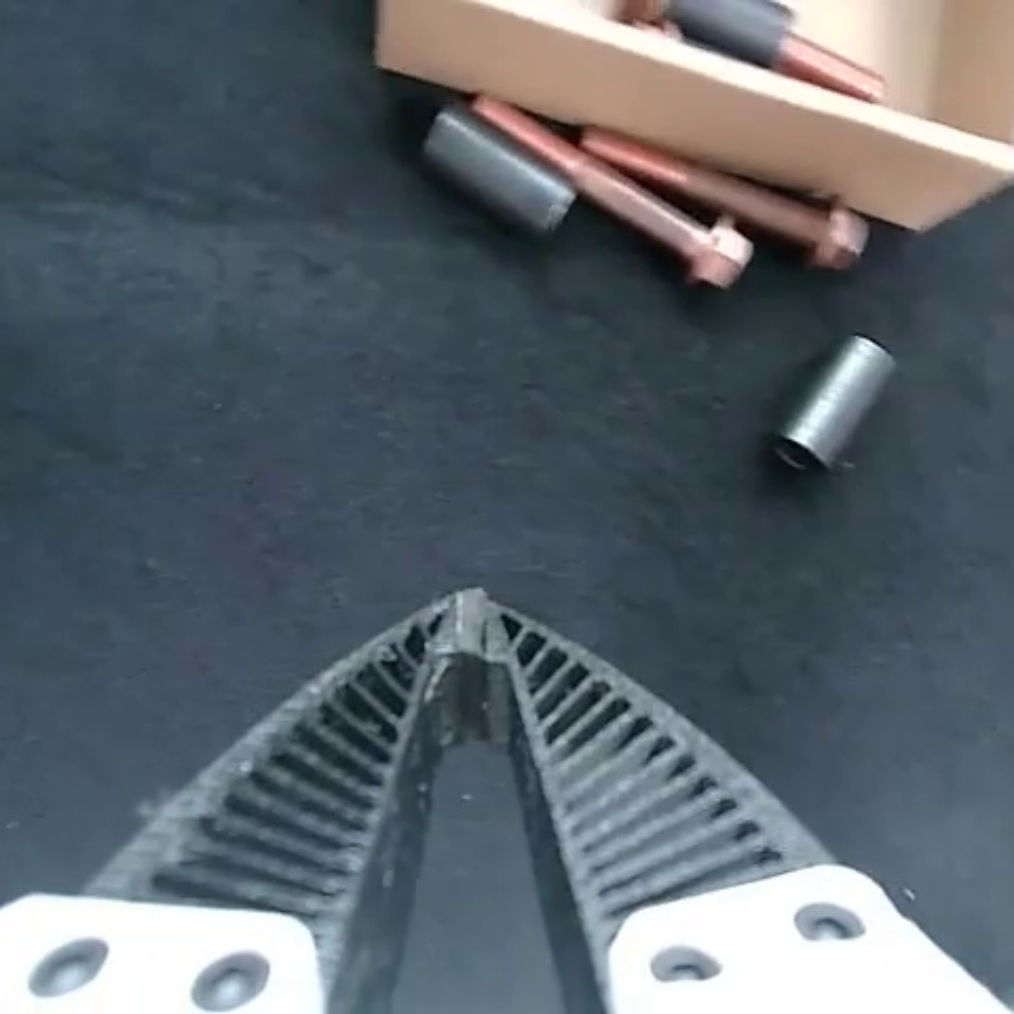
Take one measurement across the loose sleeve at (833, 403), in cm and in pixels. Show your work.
Actual span ≈ 1.6 cm
Endpoints: (808, 387), (861, 421)
Apparent span = √((861 - 808)² + (421 - 387)²) = 63 px
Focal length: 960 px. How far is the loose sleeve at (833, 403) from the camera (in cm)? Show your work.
Distance = focal length · actual span / apparent span = 960 · 1.6 / 63 = 24.4 cm
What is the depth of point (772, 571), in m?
0.238
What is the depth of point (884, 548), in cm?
24.6
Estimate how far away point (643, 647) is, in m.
0.227
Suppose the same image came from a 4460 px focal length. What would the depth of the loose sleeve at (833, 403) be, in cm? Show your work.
Distance = focal length · actual span / apparent span = 4460 · 1.6 / 63 = 113.3 cm
